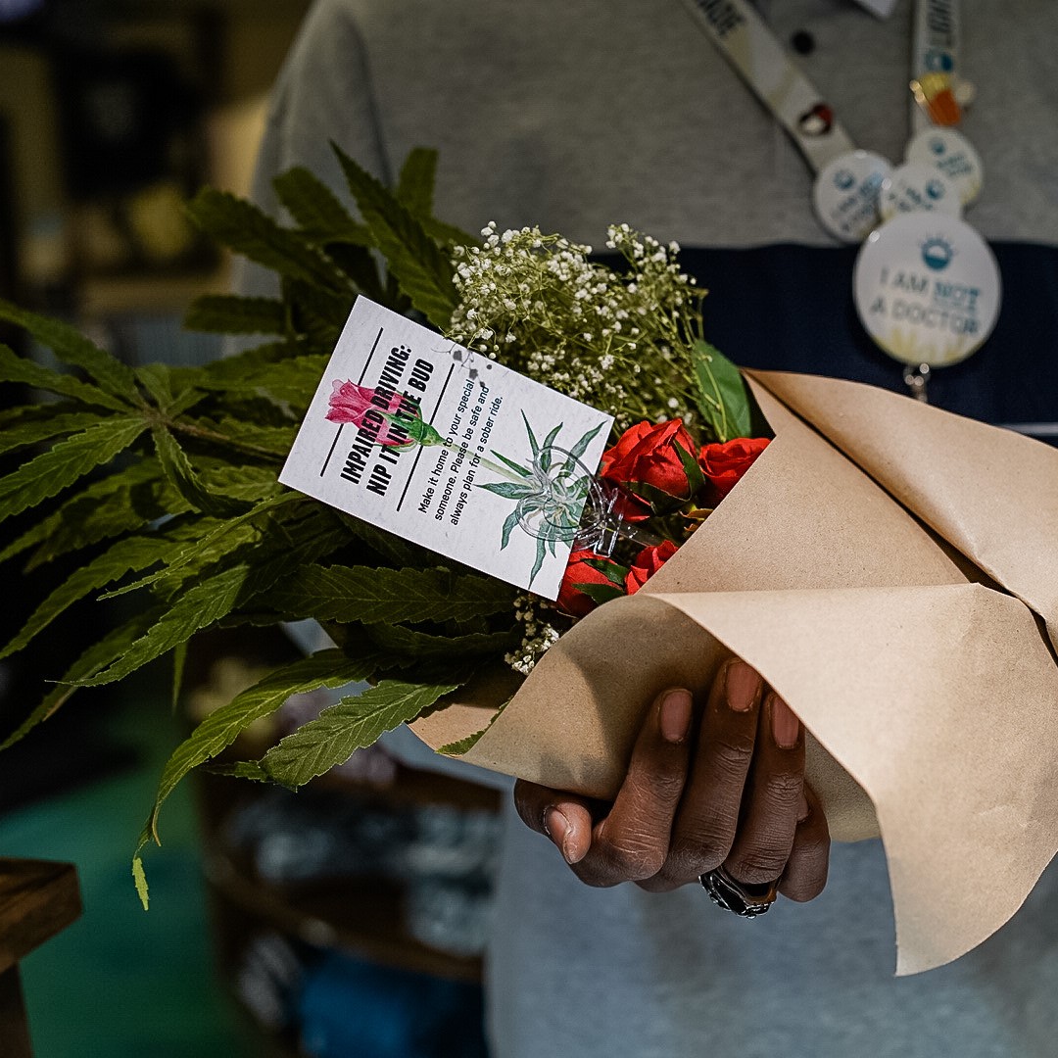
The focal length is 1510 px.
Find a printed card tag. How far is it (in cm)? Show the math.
Location: (450, 450)
Edge pixels: (323, 384), (579, 520)
Apparent size = sqrt((579 - 323)^2 + (520 - 384)^2) = 290 px
Actual size: about 8.5 cm
Depth = focal length * actual size / apparent size = 1510 * 8.5 / 290 = 44.3 cm
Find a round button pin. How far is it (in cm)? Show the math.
Location: (928, 289)
Edge pixels: (904, 215), (949, 363)
Apparent size = sqrt((949 - 904)^2 + (363 - 215)^2) = 155 px
Actual size: about 6.0 cm
Depth = focal length * actual size / apparent size = 1510 * 6.0 / 155 = 58.5 cm
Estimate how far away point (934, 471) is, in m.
0.45
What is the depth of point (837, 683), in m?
0.39
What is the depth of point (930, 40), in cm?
59.8
